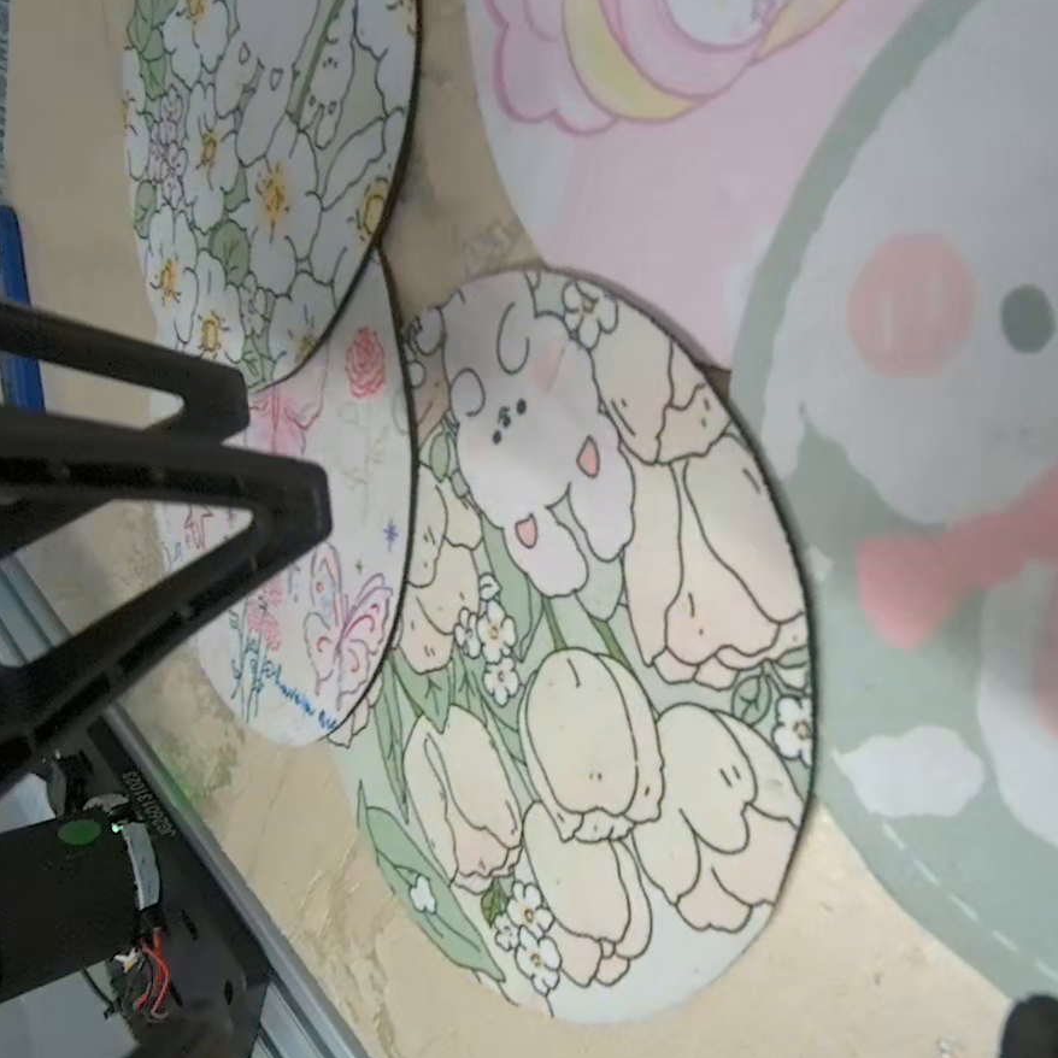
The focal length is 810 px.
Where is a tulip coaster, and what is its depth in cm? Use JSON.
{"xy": [574, 742], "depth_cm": 20.6}
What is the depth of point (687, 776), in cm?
18.5
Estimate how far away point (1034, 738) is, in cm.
13.9
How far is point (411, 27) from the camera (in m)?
0.216
